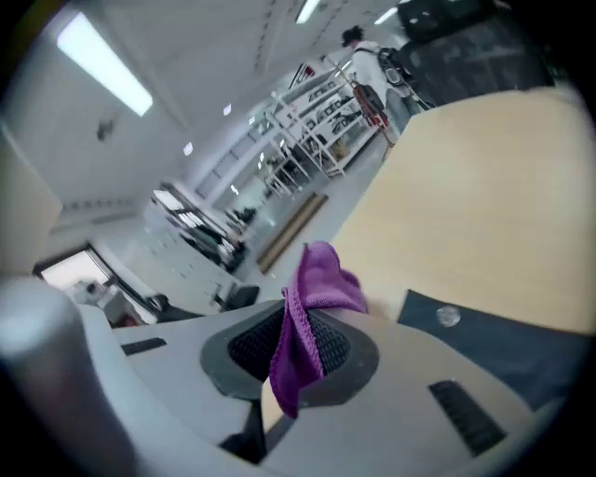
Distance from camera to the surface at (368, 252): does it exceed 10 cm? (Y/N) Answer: Y
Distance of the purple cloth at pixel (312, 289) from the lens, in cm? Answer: Its depth is about 10.2 cm.
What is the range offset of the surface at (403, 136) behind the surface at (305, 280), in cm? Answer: Depth difference is 21.3 cm.
